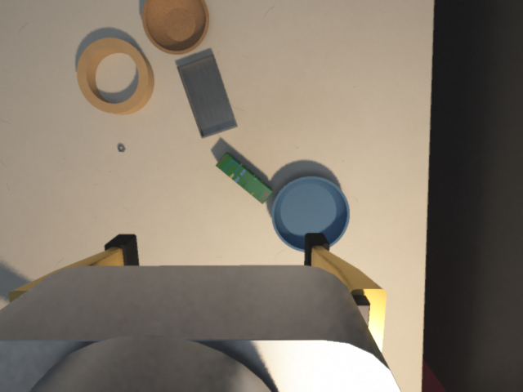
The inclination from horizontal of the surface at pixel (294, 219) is 0 degrees.
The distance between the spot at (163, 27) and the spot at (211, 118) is 144 millimetres.
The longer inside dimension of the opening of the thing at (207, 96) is 102 millimetres.
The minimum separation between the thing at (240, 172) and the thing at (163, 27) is 147 millimetres.
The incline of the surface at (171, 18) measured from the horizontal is 0 degrees.
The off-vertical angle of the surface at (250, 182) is 90 degrees.
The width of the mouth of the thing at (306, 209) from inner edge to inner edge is 107 millimetres.
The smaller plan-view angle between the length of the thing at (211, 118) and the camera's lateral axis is 72 degrees.
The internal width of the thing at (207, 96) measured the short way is 52 millimetres.
